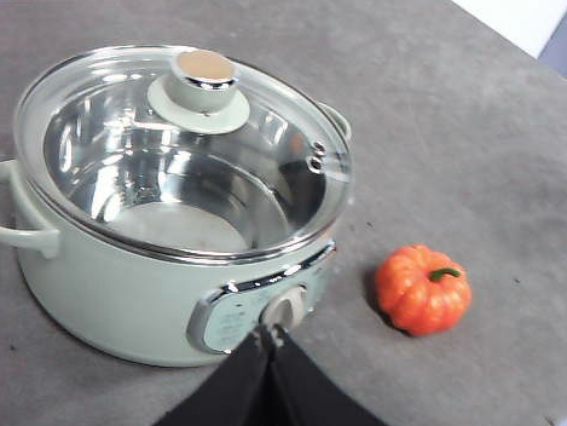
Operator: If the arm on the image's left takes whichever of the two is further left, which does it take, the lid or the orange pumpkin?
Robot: The lid
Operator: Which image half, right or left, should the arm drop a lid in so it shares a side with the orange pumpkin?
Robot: Right
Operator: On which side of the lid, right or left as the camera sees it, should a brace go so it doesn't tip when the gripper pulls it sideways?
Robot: Right
